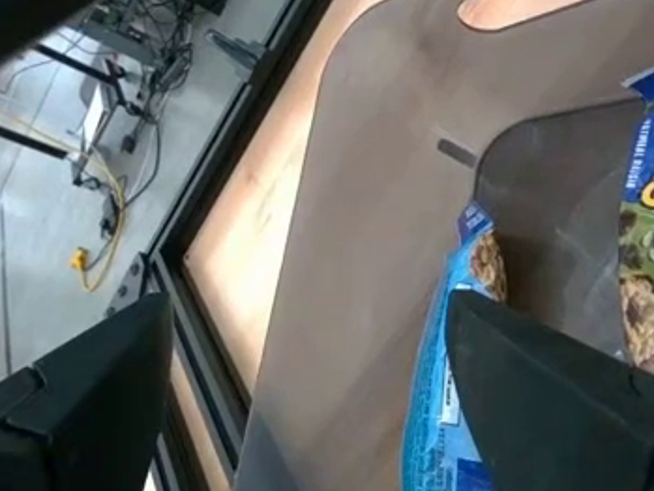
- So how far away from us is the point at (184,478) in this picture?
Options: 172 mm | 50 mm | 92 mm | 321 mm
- 321 mm
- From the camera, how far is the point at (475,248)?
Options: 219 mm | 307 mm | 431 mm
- 219 mm
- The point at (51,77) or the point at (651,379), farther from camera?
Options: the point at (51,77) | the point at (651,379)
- the point at (51,77)
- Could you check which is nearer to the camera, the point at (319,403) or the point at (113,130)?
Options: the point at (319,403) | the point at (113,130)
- the point at (319,403)
